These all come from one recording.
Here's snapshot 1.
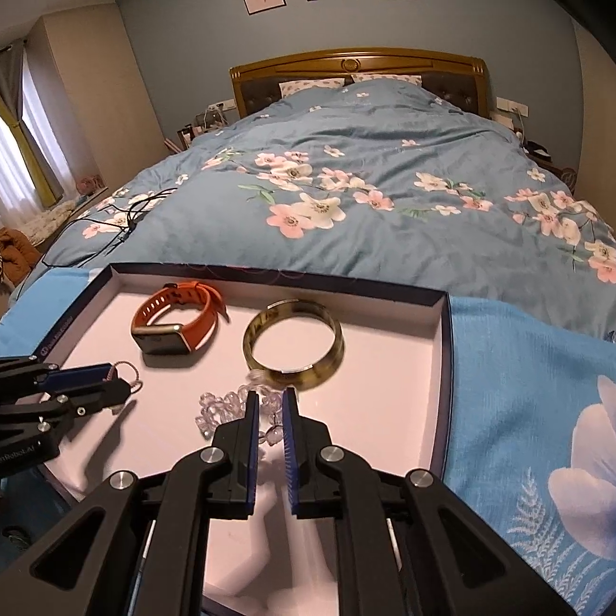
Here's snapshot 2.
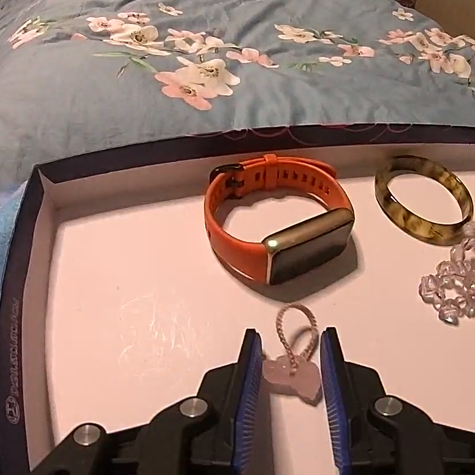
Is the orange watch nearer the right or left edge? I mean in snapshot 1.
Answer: Left
